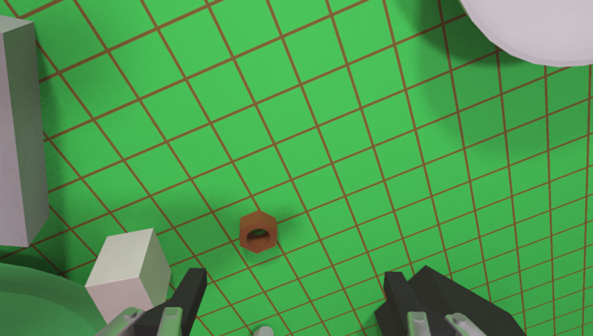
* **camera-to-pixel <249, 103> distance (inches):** 9.2
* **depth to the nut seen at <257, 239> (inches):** 11.0
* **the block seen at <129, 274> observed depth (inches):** 9.1
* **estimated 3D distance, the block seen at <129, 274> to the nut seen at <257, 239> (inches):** 3.4
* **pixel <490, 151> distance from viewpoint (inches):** 10.8
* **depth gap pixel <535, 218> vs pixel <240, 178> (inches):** 2.2
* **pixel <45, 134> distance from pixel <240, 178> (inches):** 4.7
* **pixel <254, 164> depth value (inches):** 10.0
